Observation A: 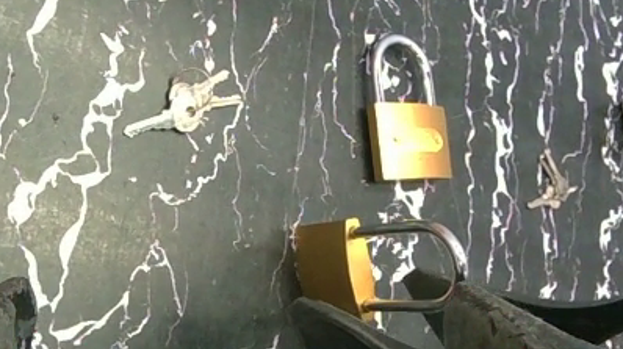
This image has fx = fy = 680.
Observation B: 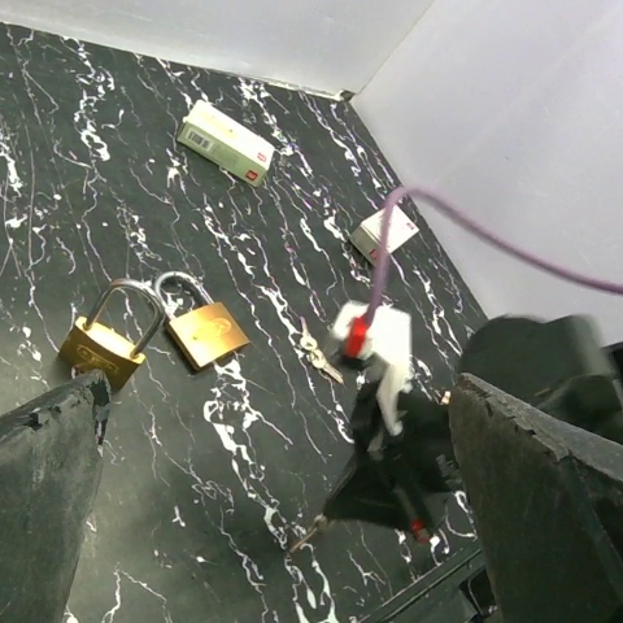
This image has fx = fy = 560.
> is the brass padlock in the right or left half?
Left
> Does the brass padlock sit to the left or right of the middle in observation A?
Right
